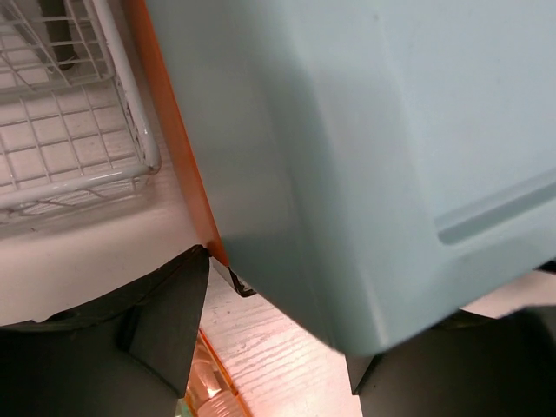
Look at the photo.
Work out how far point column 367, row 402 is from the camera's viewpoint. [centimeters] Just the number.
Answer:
8.6
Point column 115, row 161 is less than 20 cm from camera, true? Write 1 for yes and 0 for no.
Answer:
1
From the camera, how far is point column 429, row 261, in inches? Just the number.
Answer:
1.6
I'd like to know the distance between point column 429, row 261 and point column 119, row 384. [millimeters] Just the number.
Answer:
64
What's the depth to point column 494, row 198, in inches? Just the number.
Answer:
1.8
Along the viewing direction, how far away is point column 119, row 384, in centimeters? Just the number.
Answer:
6.8
